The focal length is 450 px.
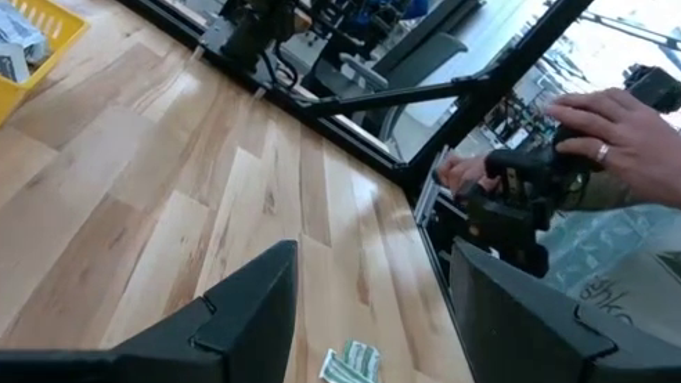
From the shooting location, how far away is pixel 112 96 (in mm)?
450

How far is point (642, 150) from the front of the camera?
0.406 m

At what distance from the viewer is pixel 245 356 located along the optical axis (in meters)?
0.064

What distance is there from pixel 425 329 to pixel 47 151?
0.399 m

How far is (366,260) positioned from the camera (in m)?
0.529

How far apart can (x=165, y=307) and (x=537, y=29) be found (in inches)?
25.36

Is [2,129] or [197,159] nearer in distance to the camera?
[2,129]

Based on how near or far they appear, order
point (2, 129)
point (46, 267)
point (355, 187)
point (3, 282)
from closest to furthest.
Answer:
point (3, 282)
point (46, 267)
point (2, 129)
point (355, 187)

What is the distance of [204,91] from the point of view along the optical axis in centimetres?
59.7

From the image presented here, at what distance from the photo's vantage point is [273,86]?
27.99 inches

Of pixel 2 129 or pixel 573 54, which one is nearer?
pixel 2 129

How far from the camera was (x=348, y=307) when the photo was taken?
43.5 cm

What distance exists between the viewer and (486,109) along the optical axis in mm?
739

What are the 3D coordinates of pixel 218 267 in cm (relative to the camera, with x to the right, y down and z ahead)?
(-9.9, 6.2, 36.1)

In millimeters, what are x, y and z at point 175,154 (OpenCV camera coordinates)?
(-164, -37, 442)

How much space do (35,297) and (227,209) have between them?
19.8cm

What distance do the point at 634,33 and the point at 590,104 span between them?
12.972ft

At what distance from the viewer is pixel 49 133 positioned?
35.2 centimetres

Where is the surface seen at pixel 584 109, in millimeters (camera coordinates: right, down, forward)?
(238, -80, 437)

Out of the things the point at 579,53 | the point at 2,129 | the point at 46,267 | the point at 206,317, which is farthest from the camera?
the point at 579,53

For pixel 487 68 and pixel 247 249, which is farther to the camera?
pixel 487 68

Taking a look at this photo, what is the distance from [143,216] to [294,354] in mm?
160

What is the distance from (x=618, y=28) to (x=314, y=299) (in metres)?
4.252
